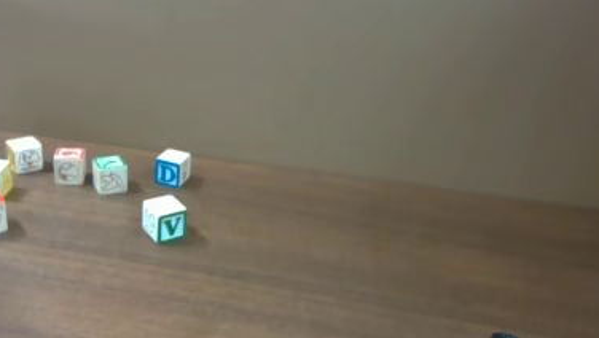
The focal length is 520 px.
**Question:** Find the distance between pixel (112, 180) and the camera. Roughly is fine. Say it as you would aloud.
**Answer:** fifty centimetres

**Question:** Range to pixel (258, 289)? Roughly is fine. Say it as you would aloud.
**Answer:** thirty-nine centimetres

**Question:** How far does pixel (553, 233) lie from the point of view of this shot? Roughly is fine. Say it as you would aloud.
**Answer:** fifty-five centimetres

